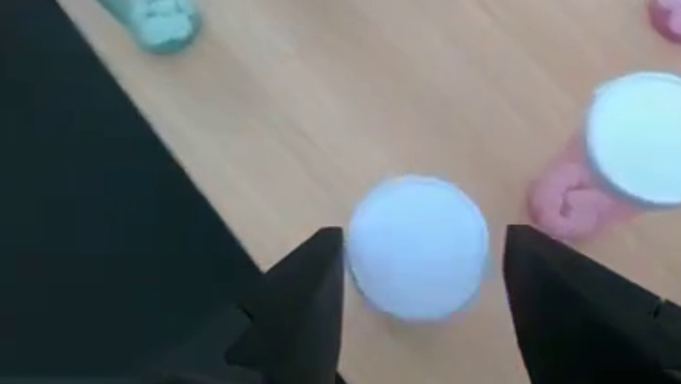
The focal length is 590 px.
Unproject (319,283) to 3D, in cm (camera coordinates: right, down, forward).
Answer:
(-0.3, 1.2, 8.1)

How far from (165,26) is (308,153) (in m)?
0.060

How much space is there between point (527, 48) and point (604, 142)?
8.0cm

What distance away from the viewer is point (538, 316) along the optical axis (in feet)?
0.291

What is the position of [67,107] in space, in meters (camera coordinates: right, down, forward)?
(-0.159, -0.050, 0.346)

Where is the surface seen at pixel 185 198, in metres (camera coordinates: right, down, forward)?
(-0.085, 0.003, 0.328)

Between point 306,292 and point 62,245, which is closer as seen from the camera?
point 306,292

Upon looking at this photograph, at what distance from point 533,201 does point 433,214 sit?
0.227 feet

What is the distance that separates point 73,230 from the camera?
0.329 metres

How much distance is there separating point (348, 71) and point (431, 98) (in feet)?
0.089

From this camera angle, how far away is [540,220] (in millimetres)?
161

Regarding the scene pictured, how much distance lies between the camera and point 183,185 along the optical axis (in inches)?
12.98

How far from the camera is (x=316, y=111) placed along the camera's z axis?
0.583 ft

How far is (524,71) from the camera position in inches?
6.87

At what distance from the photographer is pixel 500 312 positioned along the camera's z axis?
0.525ft

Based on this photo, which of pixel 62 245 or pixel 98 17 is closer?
pixel 98 17

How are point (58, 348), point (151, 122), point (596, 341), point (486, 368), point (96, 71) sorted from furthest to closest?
point (96, 71) > point (58, 348) > point (151, 122) > point (486, 368) > point (596, 341)

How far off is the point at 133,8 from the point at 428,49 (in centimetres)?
8.8

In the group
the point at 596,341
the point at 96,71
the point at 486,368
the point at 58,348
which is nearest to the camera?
the point at 596,341

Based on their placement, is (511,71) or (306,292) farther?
(511,71)

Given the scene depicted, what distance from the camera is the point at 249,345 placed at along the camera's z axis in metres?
0.064

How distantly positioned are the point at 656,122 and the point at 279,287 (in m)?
0.076

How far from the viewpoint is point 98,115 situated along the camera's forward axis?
1.125ft
